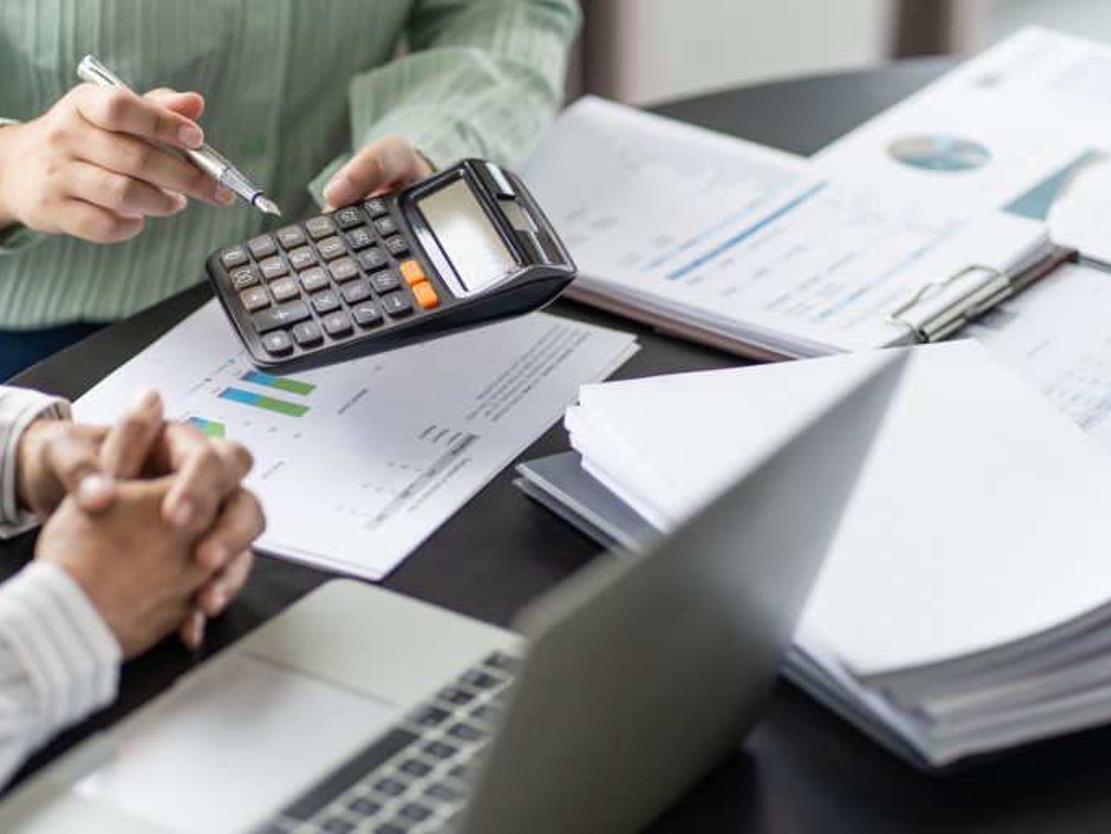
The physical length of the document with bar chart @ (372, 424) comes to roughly 0.27 metres.
